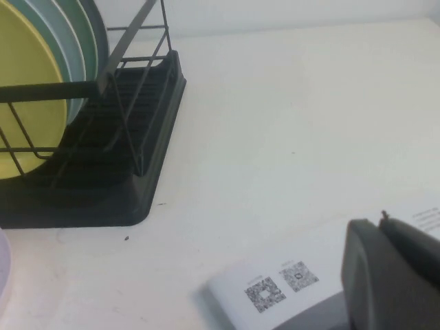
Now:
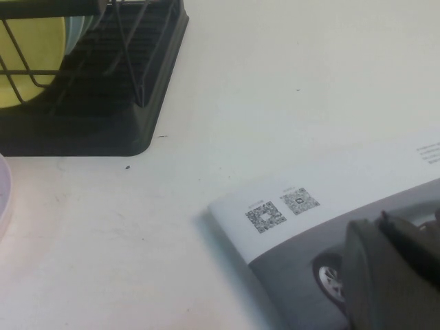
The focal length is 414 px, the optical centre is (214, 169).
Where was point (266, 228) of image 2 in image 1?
[266, 307]
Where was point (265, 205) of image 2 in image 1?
[264, 281]
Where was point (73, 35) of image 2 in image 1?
[75, 107]
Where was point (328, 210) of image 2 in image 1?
[328, 285]
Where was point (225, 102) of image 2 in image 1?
[223, 166]
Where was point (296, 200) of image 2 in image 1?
[295, 275]
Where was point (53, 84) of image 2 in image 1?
[54, 156]
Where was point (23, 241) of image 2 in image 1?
[21, 321]
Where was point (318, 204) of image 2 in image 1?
[317, 280]
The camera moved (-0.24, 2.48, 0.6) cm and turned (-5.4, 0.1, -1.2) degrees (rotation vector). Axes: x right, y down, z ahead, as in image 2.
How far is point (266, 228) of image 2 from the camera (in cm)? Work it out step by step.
Match in image 1: (266, 307)
Lens distortion: small
With the camera's turn undone = (266, 307) rotated by (5.4, -0.1, 1.2) degrees = (261, 266)
Disparity in y = 266 - 228 = 38 px
Pixels from centre = 266 - 169 = 97 px
Depth = (focal length * move down - pixels from centre * move ahead) / disparity = (414 * 2.48 - 97 * 0.6) / 38 = (1026.72 - 58.2) / 38 = 968.52 / 38 = 25.5 cm
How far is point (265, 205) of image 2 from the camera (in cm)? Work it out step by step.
Match in image 1: (264, 281)
Lens distortion: small
With the camera's turn undone = (264, 281) rotated by (5.4, -0.1, 1.2) degrees = (260, 241)
Disparity in y = 241 - 205 = 36 px
Pixels from centre = 241 - 169 = 72 px
Depth = (focal length * move down - pixels from centre * move ahead) / disparity = (414 * 2.48 - 72 * 0.6) / 36 = (1026.72 - 43.2) / 36 = 983.52 / 36 = 27.3 cm
